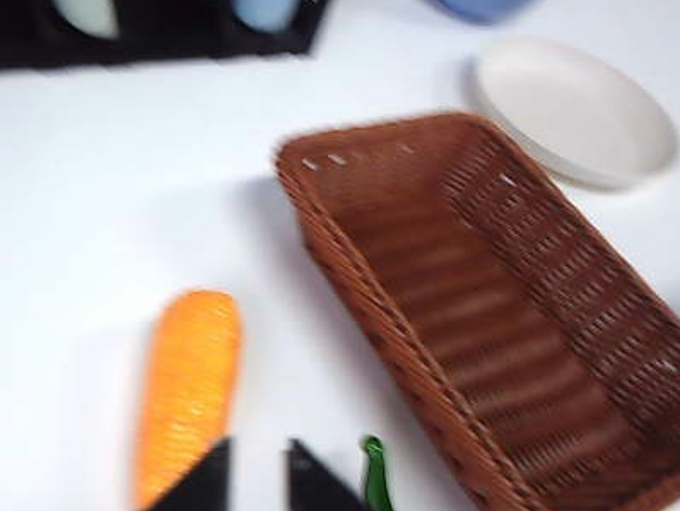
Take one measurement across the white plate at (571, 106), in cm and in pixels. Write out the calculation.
Actual size ≈ 19.3 cm
Edge pixels: (489, 44), (653, 175)
Size in pixels = √((653 - 489)² + (175 - 44)²) = 210 px
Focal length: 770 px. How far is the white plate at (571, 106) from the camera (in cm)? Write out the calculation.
Depth = focal length · actual size / size in pixels = 770 · 19.3 / 210 = 70.8 cm
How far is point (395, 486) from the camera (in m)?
0.425
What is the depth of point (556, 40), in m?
0.815
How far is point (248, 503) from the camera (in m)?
0.401
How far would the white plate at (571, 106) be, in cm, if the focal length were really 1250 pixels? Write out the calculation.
Depth = focal length · actual size / size in pixels = 1250 · 19.3 / 210 = 114.9 cm
